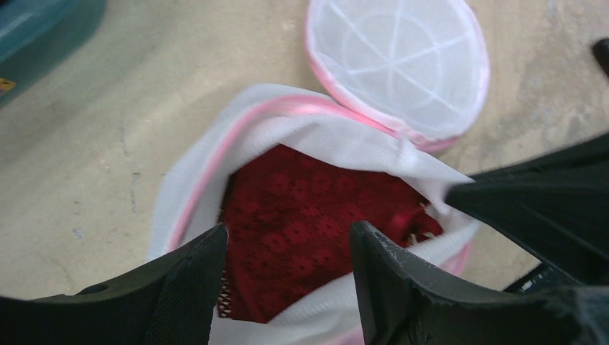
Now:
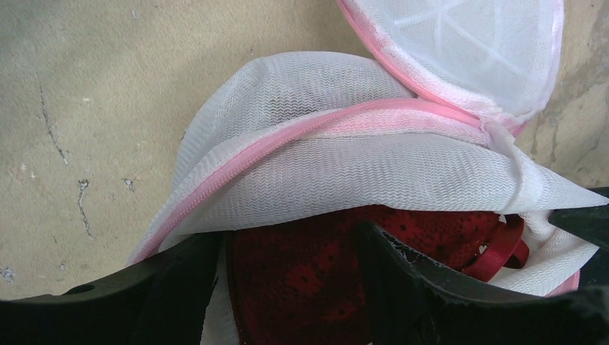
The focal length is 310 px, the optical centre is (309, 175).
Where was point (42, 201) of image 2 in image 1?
[108, 184]
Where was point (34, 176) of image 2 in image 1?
[107, 167]
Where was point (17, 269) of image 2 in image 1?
[85, 230]
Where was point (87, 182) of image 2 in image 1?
[138, 174]
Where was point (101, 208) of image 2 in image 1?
[144, 193]
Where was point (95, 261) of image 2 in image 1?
[134, 231]
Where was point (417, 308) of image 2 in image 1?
on the gripper
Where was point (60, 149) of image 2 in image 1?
[126, 151]
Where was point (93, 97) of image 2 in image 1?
[151, 119]
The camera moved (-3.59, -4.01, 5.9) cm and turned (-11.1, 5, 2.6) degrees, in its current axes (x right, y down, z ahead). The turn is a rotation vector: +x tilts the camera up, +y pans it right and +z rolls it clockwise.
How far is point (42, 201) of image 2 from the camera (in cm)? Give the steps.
Same point in image 1: (108, 184)
Lens distortion: small
With the camera's turn undone = (108, 184) rotated by (11.1, -5, -2.6) degrees = (64, 133)
Disparity in y = 133 − 201 = -68 px
Pixels from centre = 133 − 175 = -42 px
Depth = (focal length × move down − pixels from centre × move ahead) / disparity = (310 × (-4.01) − (-42) × 5.9) / (-68) = (-1243.1 − (-247.8)) / (-68) = -995.3 / (-68) = 14.6 cm
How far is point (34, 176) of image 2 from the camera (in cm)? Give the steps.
Same point in image 1: (107, 167)
Lens distortion: small
With the camera's turn undone = (107, 167) rotated by (11.1, -5, -2.6) degrees = (59, 114)
Disparity in y = 114 − 176 = -62 px
Pixels from centre = 114 − 175 = -61 px
Depth = (focal length × move down − pixels from centre × move ahead) / disparity = (310 × (-4.01) − (-61) × 5.9) / (-62) = (-1243.1 − (-359.9)) / (-62) = -883.2 / (-62) = 14.2 cm
